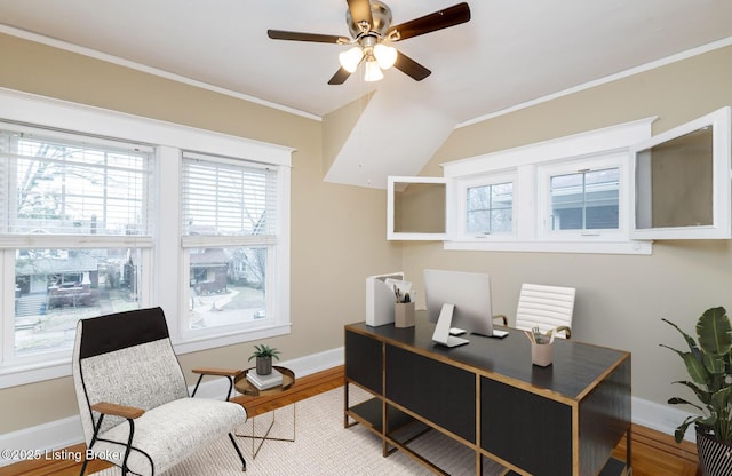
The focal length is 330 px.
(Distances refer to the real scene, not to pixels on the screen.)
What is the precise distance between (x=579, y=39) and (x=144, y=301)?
3766mm

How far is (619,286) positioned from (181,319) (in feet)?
11.9

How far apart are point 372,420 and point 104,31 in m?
3.17

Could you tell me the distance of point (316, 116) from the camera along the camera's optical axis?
362 cm

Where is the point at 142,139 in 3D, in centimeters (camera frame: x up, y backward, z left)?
(77, -258, 173)

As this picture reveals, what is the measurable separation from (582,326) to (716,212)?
1310 mm

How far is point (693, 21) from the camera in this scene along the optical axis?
2.07 metres

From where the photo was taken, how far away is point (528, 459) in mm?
1463

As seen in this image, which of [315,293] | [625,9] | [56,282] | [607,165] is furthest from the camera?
[315,293]

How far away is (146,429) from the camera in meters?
1.75

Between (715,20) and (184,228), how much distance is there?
4020mm

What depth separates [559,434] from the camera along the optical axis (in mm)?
1362

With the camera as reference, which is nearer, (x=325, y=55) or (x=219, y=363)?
(x=325, y=55)

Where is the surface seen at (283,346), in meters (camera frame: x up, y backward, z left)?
(-1.10, -3.39, 0.84)

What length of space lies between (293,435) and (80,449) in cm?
141

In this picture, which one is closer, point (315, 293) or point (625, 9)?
point (625, 9)

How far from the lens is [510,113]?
333cm

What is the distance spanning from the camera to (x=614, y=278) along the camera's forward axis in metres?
2.70

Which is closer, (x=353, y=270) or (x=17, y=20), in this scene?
(x=17, y=20)

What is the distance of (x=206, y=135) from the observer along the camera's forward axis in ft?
9.53

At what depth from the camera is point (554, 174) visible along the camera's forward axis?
3125mm

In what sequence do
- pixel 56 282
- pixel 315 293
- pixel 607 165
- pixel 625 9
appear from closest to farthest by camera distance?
pixel 625 9, pixel 56 282, pixel 607 165, pixel 315 293

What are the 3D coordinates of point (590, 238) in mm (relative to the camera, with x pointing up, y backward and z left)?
(-5, -2850, -1925)
